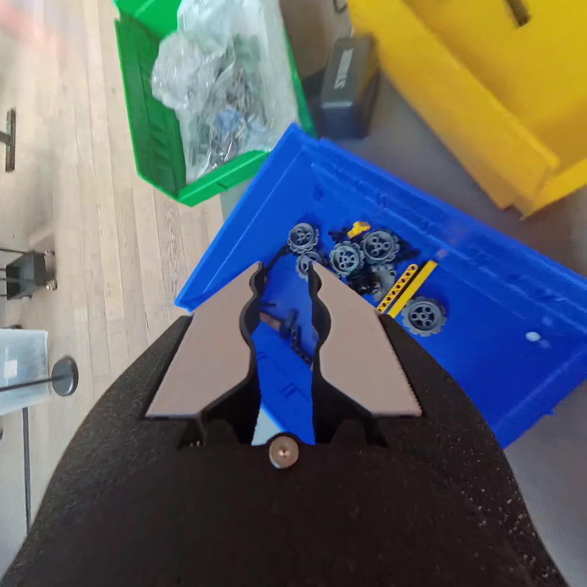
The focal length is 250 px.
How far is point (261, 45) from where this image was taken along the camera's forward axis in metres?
0.294

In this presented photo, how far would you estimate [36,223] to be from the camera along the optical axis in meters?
1.871

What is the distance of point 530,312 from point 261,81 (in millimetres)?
362

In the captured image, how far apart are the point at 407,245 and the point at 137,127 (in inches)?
14.11

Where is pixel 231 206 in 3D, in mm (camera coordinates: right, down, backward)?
(-91, -128, -369)

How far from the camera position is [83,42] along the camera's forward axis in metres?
1.782

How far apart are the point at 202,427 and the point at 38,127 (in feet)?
10.018

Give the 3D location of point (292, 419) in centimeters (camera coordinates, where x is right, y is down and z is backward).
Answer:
(-0.1, 11.0, -22.3)

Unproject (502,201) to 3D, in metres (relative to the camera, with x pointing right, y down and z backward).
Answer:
(0.188, -0.083, -0.231)

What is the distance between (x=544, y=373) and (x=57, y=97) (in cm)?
300.7

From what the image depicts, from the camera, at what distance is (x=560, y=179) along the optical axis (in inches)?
7.43

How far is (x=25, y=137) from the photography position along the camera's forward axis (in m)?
2.028

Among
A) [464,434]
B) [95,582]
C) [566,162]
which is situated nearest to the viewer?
[95,582]

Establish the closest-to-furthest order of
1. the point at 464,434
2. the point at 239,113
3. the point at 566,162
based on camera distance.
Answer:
the point at 464,434, the point at 566,162, the point at 239,113

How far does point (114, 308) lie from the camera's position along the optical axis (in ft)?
4.833

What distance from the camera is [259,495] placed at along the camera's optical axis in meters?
0.046

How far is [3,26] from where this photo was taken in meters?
2.338

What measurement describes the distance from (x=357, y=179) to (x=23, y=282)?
2384mm

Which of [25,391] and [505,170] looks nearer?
[505,170]

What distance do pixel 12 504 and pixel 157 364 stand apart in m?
2.966

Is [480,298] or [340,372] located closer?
[340,372]

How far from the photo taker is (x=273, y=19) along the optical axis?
22.2 centimetres

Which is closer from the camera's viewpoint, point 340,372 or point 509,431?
point 340,372
